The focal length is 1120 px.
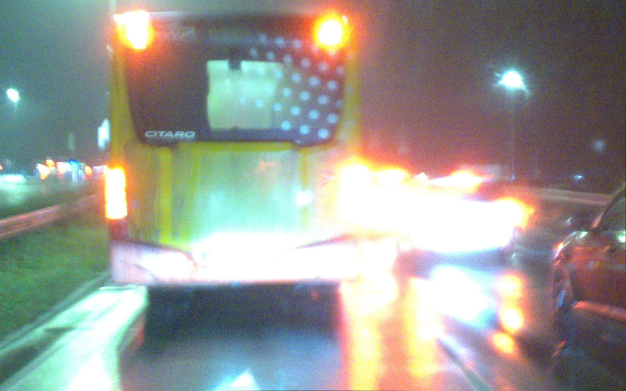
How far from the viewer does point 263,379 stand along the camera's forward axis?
10734mm

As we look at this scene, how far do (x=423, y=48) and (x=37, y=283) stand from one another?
46.4 m

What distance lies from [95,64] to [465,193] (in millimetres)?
9067

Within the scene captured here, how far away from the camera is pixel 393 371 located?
28.2 ft

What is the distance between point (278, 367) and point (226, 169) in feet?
6.42

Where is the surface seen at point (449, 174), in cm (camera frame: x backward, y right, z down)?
(-1818, 226, -27)

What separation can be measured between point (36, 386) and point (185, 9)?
4.23 m

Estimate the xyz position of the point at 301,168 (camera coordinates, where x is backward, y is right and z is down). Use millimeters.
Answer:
(-10749, -91, -222)

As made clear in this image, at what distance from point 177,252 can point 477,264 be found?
8186mm

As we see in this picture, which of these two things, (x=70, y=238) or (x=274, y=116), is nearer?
(x=274, y=116)

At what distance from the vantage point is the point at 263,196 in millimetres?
10740

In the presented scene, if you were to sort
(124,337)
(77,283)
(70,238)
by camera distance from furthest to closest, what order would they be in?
1. (70,238)
2. (77,283)
3. (124,337)

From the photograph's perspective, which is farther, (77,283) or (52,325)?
(77,283)

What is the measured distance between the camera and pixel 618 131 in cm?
6172

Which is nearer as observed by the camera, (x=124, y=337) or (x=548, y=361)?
(x=548, y=361)

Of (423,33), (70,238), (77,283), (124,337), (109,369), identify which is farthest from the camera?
(423,33)

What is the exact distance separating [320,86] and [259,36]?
76cm

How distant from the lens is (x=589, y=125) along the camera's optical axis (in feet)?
203

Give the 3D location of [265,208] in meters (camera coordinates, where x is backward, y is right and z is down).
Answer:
(-10.73, -0.43, 0.16)

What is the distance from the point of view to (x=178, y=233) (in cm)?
1072

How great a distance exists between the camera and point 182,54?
35.1 feet

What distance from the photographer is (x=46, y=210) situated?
20.1 m

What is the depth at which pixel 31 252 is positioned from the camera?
16.7 m
